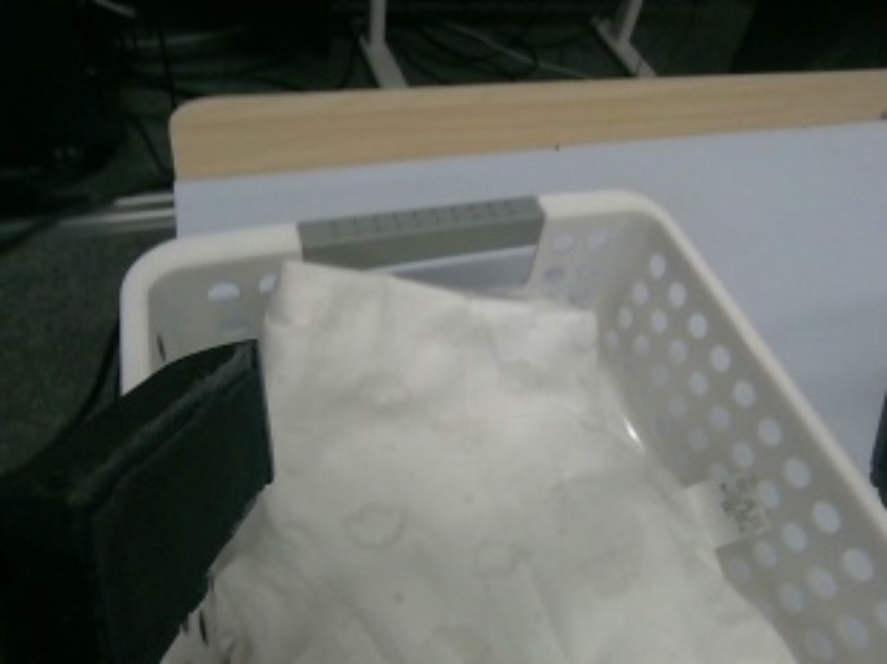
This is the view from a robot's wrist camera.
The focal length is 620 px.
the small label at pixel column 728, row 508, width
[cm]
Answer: 2.0 centimetres
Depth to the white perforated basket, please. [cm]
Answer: 23.2 centimetres
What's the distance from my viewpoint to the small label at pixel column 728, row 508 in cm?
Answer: 20.5 centimetres
